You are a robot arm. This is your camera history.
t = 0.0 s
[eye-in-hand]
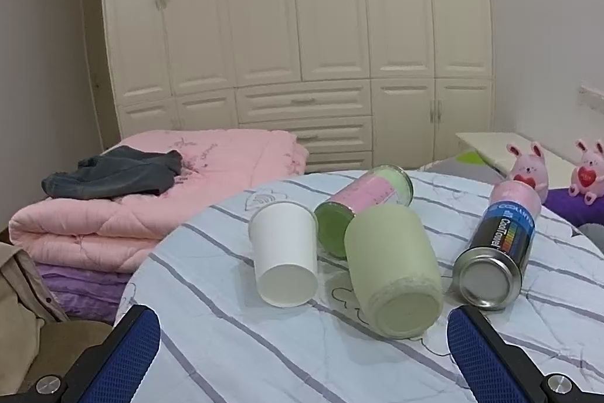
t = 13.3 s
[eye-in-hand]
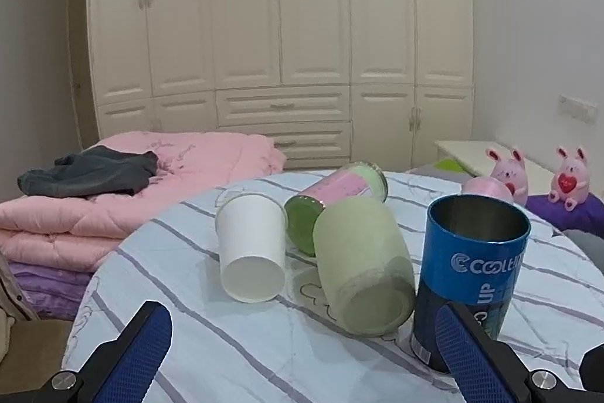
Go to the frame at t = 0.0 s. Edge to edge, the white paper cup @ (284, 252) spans 2.2 in.
